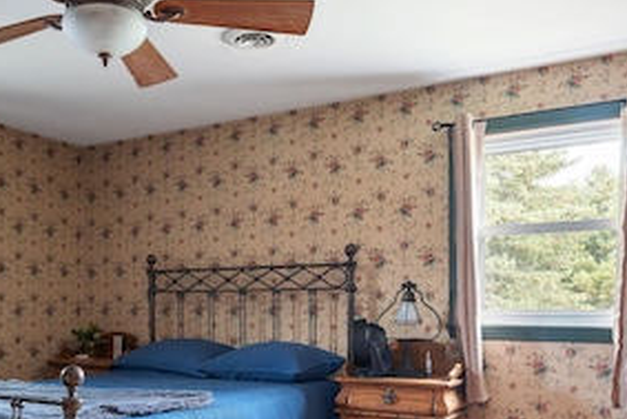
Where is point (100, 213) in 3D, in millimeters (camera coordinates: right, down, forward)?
(-1566, 36, 4878)

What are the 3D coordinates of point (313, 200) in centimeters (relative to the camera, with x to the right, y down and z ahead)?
(-1, -4, 411)

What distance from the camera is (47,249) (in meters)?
4.54

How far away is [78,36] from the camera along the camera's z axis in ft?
6.92

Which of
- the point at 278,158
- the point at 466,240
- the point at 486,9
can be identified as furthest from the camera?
the point at 278,158

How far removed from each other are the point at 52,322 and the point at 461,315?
2.76 meters

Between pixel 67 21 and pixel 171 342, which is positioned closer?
pixel 67 21

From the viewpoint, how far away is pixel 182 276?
4.47 m

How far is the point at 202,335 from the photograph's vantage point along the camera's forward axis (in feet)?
14.3

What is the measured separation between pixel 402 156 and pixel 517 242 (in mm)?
767

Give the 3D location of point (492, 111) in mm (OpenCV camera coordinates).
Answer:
(905, -482, 3726)

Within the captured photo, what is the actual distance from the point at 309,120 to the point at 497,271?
1.40 metres

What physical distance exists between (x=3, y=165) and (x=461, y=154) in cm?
284

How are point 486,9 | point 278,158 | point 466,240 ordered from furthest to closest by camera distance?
point 278,158
point 466,240
point 486,9

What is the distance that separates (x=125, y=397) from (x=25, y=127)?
2.60m

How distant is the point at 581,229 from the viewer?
11.5ft

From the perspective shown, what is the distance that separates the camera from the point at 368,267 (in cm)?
390

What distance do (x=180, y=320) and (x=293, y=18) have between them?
2.72m

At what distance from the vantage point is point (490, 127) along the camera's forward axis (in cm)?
372

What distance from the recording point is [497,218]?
372cm

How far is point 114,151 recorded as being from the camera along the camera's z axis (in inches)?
193

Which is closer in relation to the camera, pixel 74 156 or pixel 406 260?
pixel 406 260
